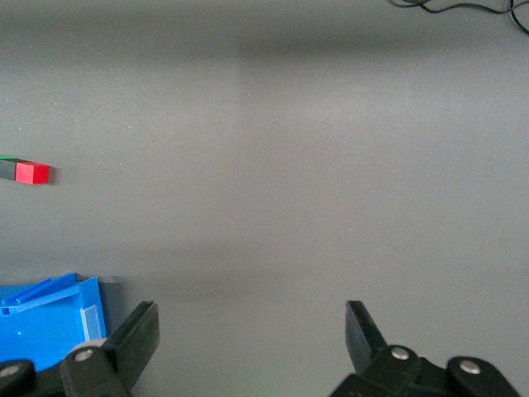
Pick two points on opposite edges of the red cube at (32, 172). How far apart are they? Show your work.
Real size ≈ 3.9 cm
Edge pixels: (31, 184), (33, 163)
Size in the image = √((33 − 31)² + (184 − 163)²) = 21 px
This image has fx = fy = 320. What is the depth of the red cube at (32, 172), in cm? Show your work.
Distance = focal length × real size ÷ size in the image = 320 × 3.9 ÷ 21 = 59.4 cm
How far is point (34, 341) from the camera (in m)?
0.682
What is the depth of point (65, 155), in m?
0.614
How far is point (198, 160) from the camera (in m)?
0.597
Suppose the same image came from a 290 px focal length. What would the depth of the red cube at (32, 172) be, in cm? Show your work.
Distance = focal length × real size ÷ size in the image = 290 × 3.9 ÷ 21 = 53.9 cm
